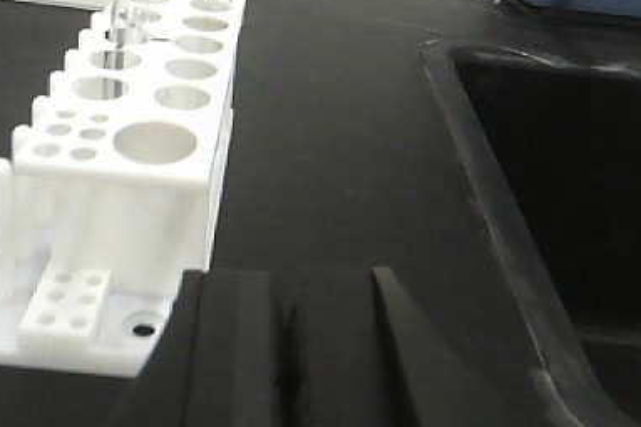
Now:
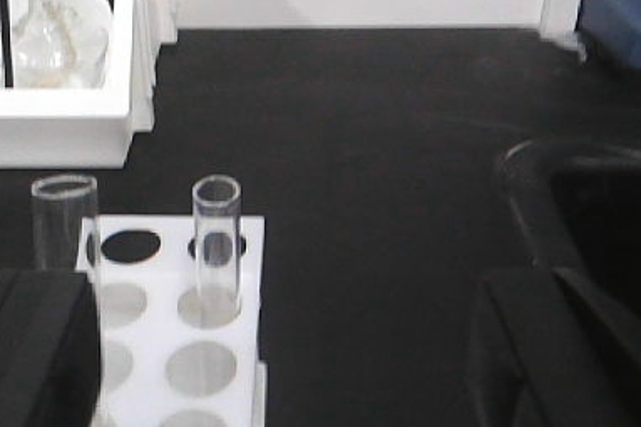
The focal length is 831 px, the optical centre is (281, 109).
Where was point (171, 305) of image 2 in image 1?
[186, 2]
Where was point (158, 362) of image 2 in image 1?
[177, 18]
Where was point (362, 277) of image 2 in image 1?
[308, 88]
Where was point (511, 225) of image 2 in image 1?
[423, 76]
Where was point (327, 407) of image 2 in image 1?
[275, 141]
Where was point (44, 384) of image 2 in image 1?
on the gripper
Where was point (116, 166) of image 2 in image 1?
hidden
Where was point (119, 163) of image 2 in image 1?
hidden
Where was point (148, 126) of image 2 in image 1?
out of view
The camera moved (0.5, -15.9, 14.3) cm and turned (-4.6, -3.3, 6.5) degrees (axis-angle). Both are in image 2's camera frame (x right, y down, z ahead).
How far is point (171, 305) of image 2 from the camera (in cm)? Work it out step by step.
Match in image 1: (186, 2)
Lens distortion: small
With the camera's turn undone = (186, 2) rotated by (4.6, 3.3, -6.5) degrees = (218, -57)
Parallax in y = -57 - 305 = -362 px
Pixels from centre = -57 - 109 = -166 px
Depth = (focal length * move down - pixels from centre * move ahead) / parallax = (831 * (-15.9) - (-166) * 14.3) / (-362) = (-13212.9 - (-2373.8)) / (-362) = -10839.1 / (-362) = 29.9 cm
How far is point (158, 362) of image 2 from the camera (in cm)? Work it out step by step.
Match in image 1: (177, 18)
Lens distortion: small
With the camera's turn undone = (177, 18) rotated by (4.6, 3.3, -6.5) degrees = (211, -40)
Parallax in y = -40 - 362 = -402 px
Pixels from centre = -40 - 109 = -149 px
Depth = (focal length * move down - pixels from centre * move ahead) / parallax = (831 * (-15.9) - (-149) * 14.3) / (-402) = (-13212.9 - (-2130.7)) / (-402) = -11082.2 / (-402) = 27.6 cm
